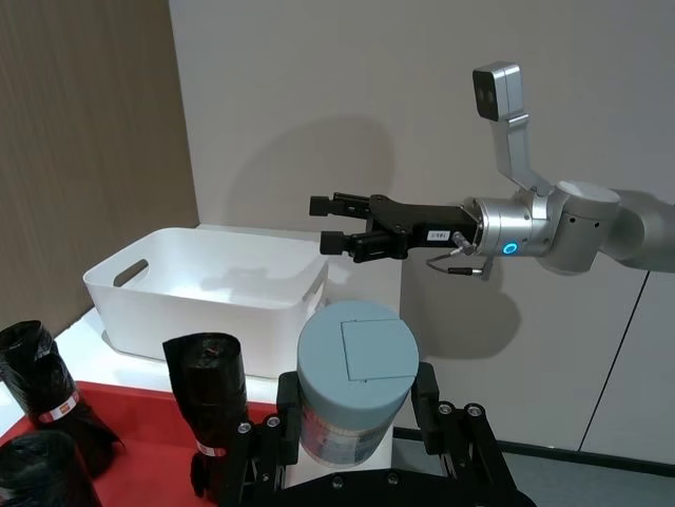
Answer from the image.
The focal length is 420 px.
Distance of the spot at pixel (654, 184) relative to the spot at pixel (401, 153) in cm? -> My estimate is 53.1 centimeters.
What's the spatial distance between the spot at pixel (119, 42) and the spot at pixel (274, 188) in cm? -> About 40.4 centimeters.
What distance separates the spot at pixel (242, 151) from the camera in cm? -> Estimated at 93.5 centimeters.
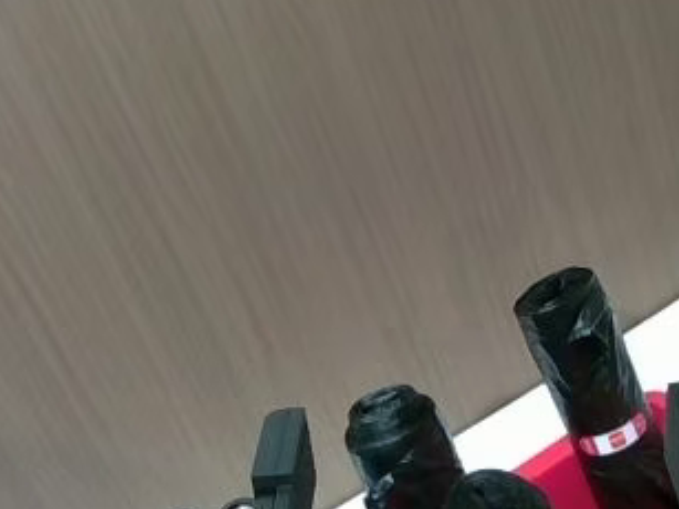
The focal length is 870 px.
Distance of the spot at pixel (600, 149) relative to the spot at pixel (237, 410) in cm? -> My estimate is 30.6 centimeters.
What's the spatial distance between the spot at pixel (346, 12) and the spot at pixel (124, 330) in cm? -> About 23.0 centimeters.
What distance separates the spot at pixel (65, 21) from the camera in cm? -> Estimated at 48.2 centimeters.
